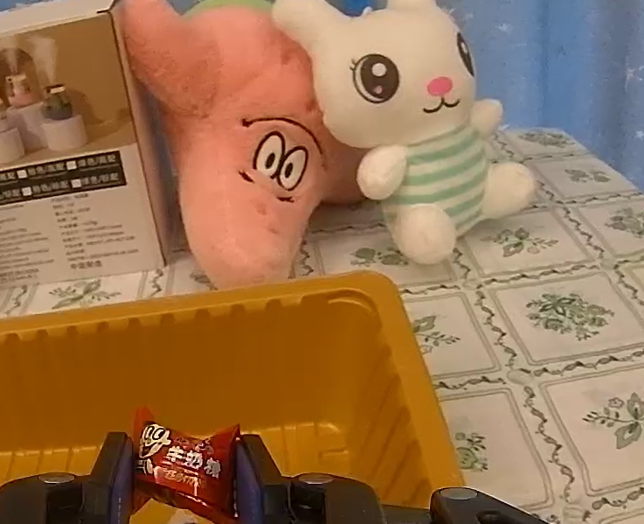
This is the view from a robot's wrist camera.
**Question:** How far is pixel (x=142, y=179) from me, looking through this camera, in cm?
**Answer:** 41.3 centimetres

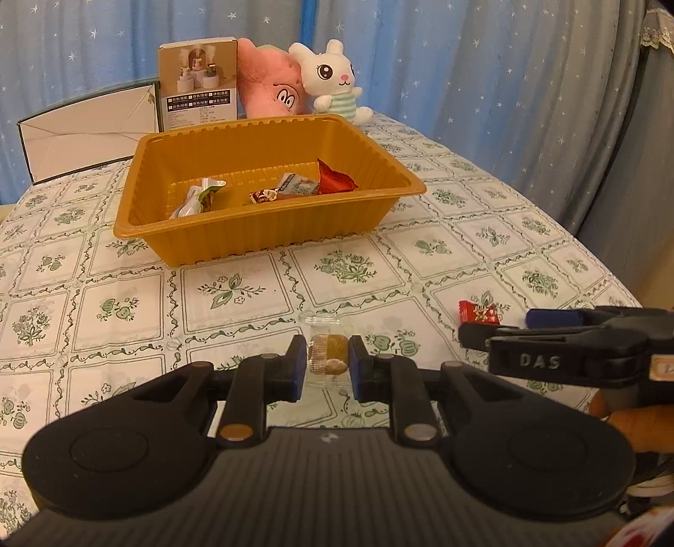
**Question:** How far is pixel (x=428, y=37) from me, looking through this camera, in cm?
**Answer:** 66.6 centimetres

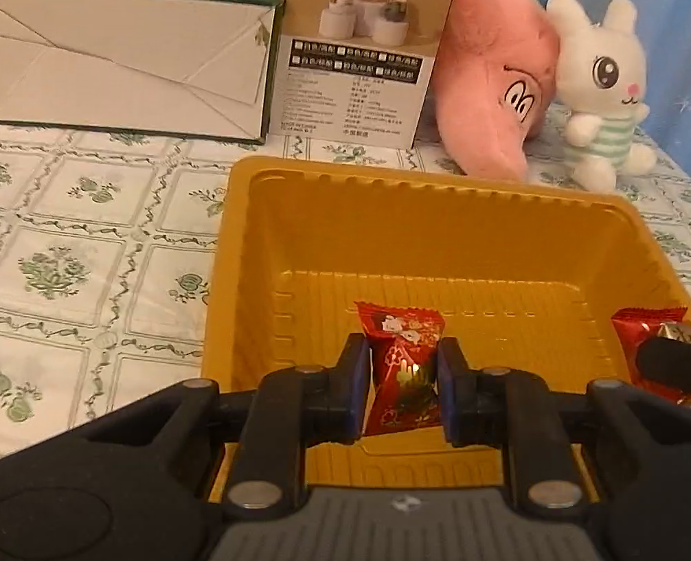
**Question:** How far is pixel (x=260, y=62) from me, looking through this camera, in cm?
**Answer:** 37.1 centimetres

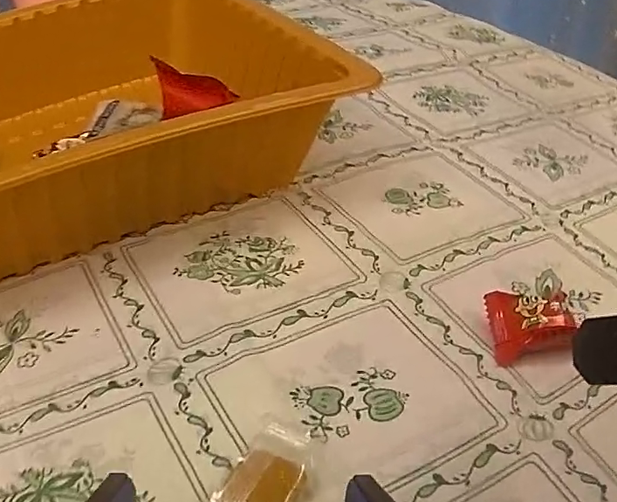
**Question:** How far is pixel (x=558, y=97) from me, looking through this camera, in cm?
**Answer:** 44.2 centimetres

